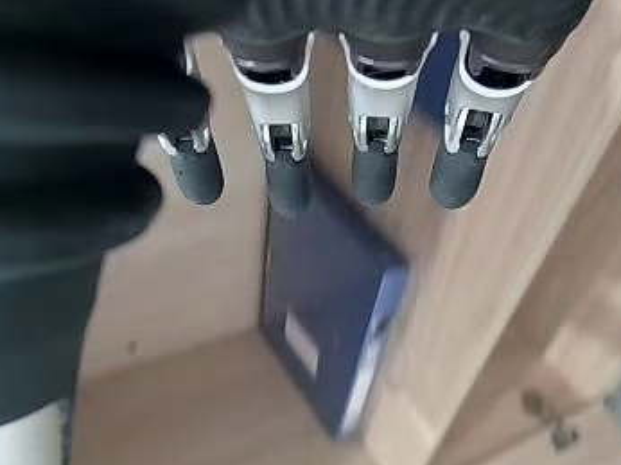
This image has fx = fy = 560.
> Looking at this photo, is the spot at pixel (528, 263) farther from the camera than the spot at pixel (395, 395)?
no
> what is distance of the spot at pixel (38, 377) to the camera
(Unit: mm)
65 mm
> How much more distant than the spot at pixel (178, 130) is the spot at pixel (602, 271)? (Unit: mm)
726 mm
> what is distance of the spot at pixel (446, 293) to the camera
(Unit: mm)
530 mm
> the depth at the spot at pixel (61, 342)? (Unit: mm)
67 mm
